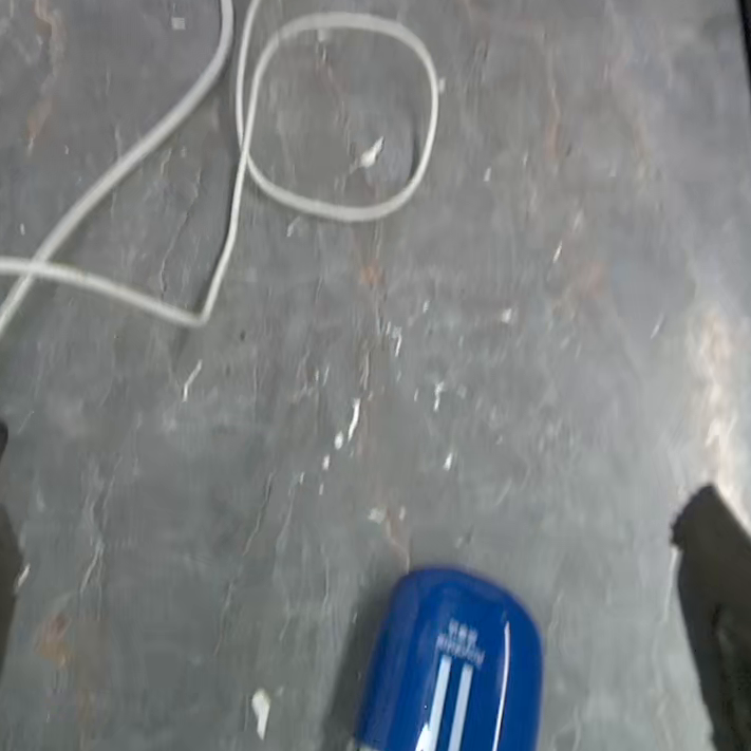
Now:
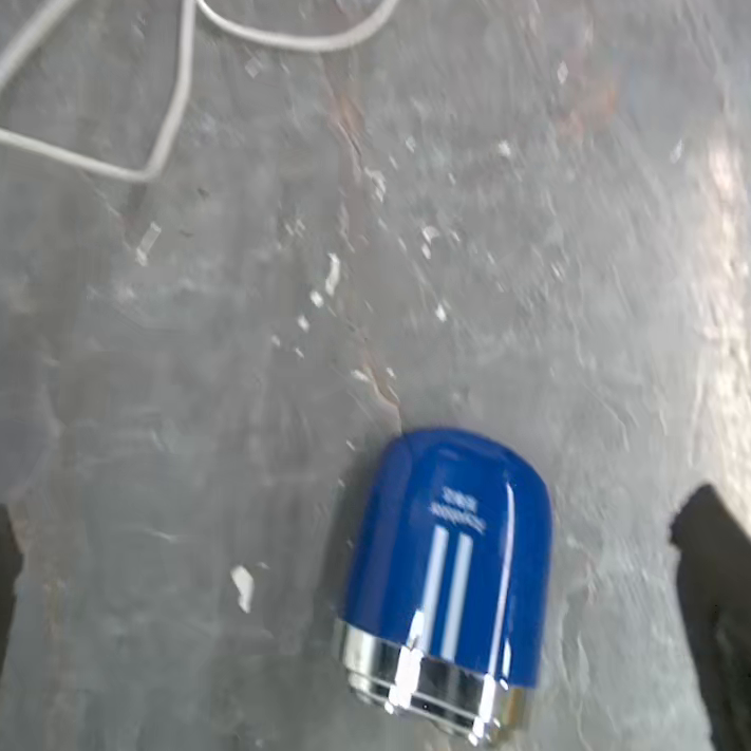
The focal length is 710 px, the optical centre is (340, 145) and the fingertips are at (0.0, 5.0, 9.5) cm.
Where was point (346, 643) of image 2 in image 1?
out of view
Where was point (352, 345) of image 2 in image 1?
[368, 487]
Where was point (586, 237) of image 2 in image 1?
[576, 401]
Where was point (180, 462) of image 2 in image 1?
[209, 585]
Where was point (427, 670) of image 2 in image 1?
out of view
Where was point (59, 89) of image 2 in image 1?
[123, 234]
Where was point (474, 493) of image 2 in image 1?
[476, 628]
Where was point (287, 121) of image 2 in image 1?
[319, 278]
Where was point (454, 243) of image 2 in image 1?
[461, 398]
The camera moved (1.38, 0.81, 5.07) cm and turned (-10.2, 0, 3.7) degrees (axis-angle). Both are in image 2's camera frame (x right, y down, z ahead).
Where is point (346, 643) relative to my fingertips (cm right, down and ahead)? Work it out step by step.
Same point in image 1: out of view, so can't triangulate
Estimated depth ≈ 19.4 cm
Right of the camera ≈ 0.2 cm
Down from the camera ≈ 12.8 cm
From the fingertips = (right, down, depth) − fingertips = (0.2, 12.8, 19.4) − (0.0, 5.0, 9.5) = (0.2, 7.8, 9.9) cm
Between the fingers? no
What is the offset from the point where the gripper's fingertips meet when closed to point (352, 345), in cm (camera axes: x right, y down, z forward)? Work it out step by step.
Same point in image 1: (368, 487)
Lens distortion: small
With the camera's turn undone = (368, 487) rotated by (10.2, 0, -3.7) degrees = (383, 340)
Disparity in x = 383 − 352 = 31 px
Pixels from centre = 383 − 340 = 43 px
Depth = (focal length × move right − pixels from centre × move ahead) / disparity = (710 × 1.38 − 43 × 5.07) / 31 = (979.8 − 218.01) / 31 = 761.79 / 31 = 24.6 cm
Right of the camera ≈ 0.4 cm
Down from the camera ≈ 6.5 cm
From the fingertips = (right, down, depth) − fingertips = (0.4, 6.5, 24.6) − (0.0, 5.0, 9.5) = (0.4, 1.5, 15.1) cm
Between the fingers? no
